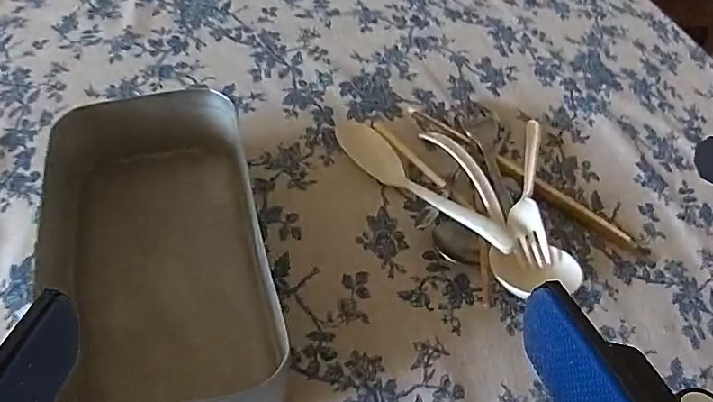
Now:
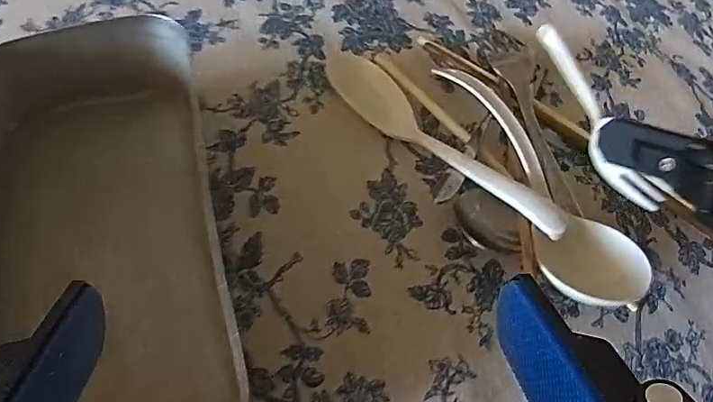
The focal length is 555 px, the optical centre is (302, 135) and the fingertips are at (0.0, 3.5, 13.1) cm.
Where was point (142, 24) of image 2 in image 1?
[196, 97]
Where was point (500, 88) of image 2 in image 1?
[470, 147]
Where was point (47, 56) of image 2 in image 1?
[121, 120]
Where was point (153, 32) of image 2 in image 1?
[205, 104]
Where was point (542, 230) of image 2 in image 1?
[497, 248]
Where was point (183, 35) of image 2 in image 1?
[230, 107]
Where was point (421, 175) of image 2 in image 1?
[408, 212]
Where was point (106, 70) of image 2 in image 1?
[168, 132]
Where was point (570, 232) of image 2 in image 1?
[516, 249]
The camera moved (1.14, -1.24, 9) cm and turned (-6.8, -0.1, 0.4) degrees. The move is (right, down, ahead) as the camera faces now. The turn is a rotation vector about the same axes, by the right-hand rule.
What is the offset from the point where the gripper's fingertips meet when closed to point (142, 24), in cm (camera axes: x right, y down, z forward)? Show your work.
In image 1: (196, 97)
Lens distortion: too large to triangulate
Estimated depth ~ 26.2 cm
Right of the camera ~ -7.9 cm
Down from the camera ~ -5.5 cm
Offset = (right, down, depth) - fingertips = (-7.9, -5.5, 26.2) - (0.0, 3.5, 13.1) = (-7.9, -9.0, 13.1) cm
Between the fingers? no
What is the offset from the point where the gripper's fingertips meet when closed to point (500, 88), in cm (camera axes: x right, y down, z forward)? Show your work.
In image 1: (470, 147)
Lens distortion: too large to triangulate
Estimated depth ~ 29.2 cm
Right of the camera ~ 10.9 cm
Down from the camera ~ -2.6 cm
Offset = (right, down, depth) - fingertips = (10.9, -2.6, 29.2) - (0.0, 3.5, 13.1) = (10.9, -6.1, 16.1) cm
Between the fingers? no
